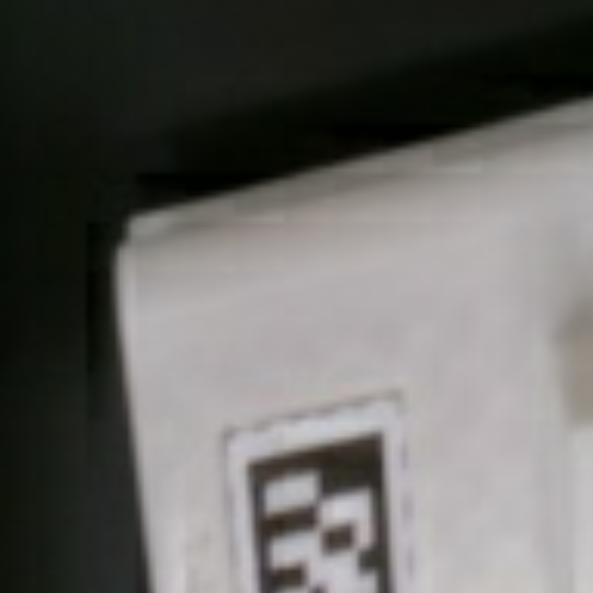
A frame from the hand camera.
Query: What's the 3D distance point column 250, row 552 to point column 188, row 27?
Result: Approximately 4.4 centimeters.
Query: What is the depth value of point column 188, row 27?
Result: Maybe 14.3 centimeters.
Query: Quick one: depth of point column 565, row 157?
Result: Maybe 13.2 centimeters.
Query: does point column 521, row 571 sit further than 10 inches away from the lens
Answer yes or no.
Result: no
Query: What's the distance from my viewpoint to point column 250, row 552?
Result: The depth is 14.2 centimeters.
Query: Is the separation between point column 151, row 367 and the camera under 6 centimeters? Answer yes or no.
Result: no
